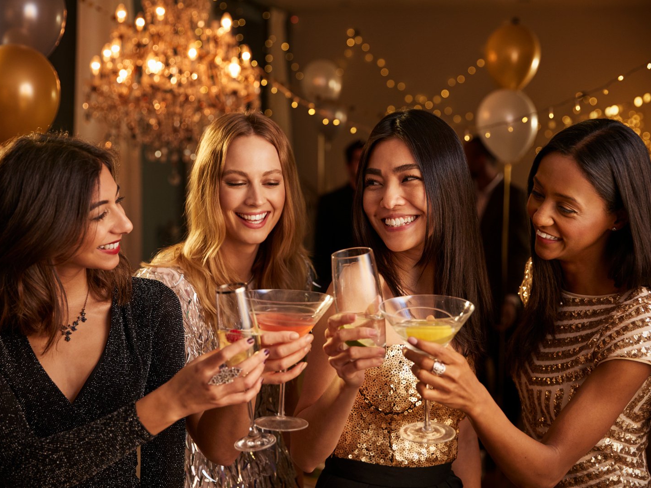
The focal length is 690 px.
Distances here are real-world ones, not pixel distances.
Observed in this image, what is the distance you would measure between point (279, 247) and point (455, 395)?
115cm

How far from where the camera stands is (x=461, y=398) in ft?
5.35

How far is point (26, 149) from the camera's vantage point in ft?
5.67

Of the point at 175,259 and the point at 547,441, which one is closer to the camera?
the point at 547,441

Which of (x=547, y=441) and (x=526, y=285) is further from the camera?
(x=526, y=285)

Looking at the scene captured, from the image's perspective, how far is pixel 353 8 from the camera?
32.1ft

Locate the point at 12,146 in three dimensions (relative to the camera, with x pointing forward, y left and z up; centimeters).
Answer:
(176, 81, 25)

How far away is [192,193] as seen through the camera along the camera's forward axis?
2.56 metres

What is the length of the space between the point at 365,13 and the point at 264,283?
808 cm

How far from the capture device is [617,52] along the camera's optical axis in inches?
358

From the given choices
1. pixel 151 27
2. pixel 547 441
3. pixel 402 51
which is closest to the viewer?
pixel 547 441

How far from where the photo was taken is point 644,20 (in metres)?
9.06

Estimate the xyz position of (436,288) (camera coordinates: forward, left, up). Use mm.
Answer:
(2131, -343, -137)

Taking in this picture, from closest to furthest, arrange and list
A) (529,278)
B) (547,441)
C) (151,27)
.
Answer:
1. (547,441)
2. (529,278)
3. (151,27)

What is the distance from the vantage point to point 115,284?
194cm

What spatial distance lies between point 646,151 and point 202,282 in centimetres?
145

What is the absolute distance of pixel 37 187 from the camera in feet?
5.51

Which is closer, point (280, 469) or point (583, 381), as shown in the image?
point (583, 381)

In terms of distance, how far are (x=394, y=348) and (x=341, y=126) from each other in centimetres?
613

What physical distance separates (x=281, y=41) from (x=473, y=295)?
26.8 ft

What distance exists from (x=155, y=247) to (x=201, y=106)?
8.54ft

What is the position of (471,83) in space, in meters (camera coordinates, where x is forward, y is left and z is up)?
(9.46, -2.01, 2.20)

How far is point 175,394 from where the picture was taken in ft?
4.98
